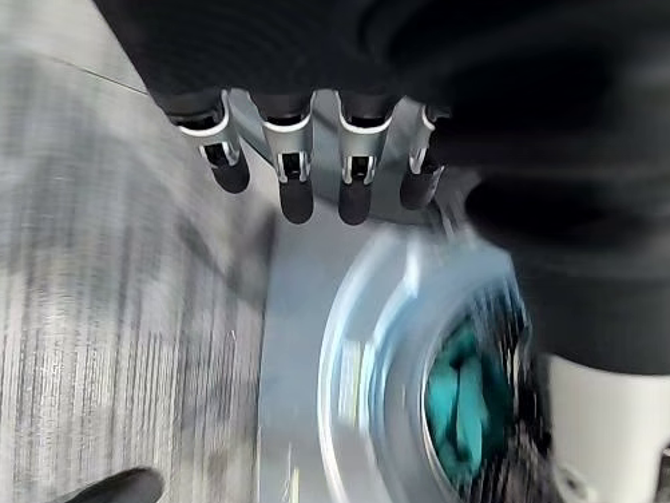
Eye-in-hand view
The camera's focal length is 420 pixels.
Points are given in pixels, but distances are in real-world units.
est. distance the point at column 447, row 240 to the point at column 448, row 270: 3.1 cm
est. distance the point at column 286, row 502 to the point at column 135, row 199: 42.8 cm
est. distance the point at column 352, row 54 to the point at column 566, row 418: 7.1 cm
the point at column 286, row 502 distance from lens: 49.6 cm
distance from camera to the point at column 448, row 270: 37.8 cm
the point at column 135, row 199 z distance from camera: 54.2 cm
